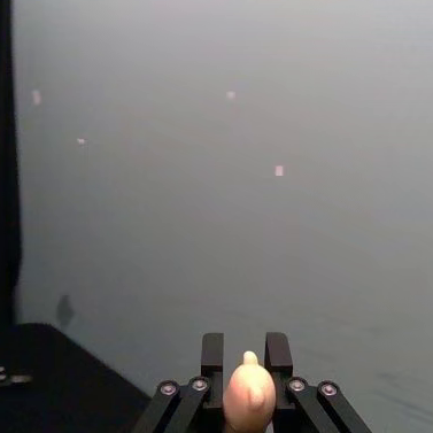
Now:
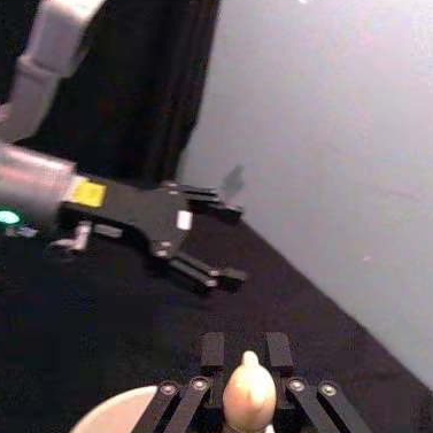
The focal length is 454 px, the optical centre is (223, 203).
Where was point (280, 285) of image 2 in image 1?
[114, 410]
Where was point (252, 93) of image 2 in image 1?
[61, 225]
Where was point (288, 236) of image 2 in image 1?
[120, 354]
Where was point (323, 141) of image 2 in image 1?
[125, 264]
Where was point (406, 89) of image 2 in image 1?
[171, 213]
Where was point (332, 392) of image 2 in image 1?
on the gripper
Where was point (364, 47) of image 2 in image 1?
[135, 180]
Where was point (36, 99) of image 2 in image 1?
out of view
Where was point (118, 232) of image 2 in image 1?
out of view
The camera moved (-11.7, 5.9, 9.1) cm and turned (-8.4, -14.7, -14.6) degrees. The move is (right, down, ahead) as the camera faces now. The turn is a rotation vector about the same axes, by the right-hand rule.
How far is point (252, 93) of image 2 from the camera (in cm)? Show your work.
Match in image 1: (61, 225)
Lens distortion: small
Corrected for the turn = (61, 225) rotated by (8.4, 14.7, 14.6) degrees = (190, 134)
Parallax in x = 190 - 252 = -62 px
Pixels from centre = 190 - 223 = -33 px
Depth = (focal length · move right - pixels from centre · move ahead) / parallax = (454 · (-11.7) - (-33) · 9.1) / (-62) = (-5311.8 - (-300.3)) / (-62) = -5011.5 / (-62) = 80.8 cm
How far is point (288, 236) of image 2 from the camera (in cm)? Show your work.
Match in image 1: (120, 354)
Lens distortion: small
Corrected for the turn = (120, 354) rotated by (8.4, 14.7, 14.6) degrees = (214, 266)
Parallax in x = 214 - 288 = -74 px
Pixels from centre = 214 - 223 = -9 px
Depth = (focal length · move right - pixels from centre · move ahead) / parallax = (454 · (-11.7) - (-9) · 9.1) / (-74) = (-5311.8 - (-81.9)) / (-74) = -5229.9 / (-74) = 70.7 cm
